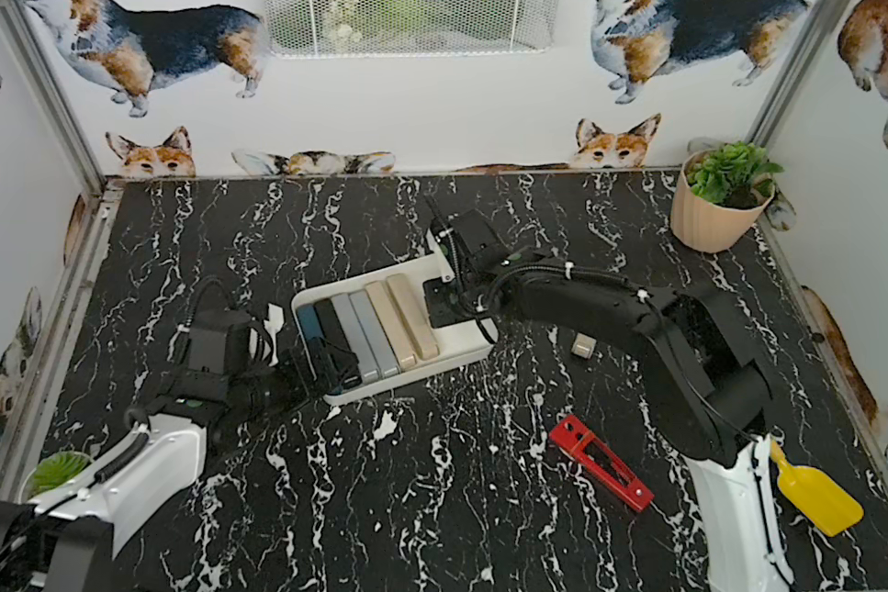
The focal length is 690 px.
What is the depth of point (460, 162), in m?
1.279
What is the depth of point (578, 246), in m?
1.147
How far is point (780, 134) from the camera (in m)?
1.184
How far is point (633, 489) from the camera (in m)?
0.851
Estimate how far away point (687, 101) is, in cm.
117.2
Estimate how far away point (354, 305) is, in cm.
101.8
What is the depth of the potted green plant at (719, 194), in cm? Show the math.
Endpoints: (687, 246), (751, 142)
Actual size: about 18.5 cm
Size in the image = sqrt((751 - 687)^2 + (246 - 142)^2) = 122 px
Depth = focal length * actual size / size in the image = 690 * 18.5 / 122 = 104.6 cm
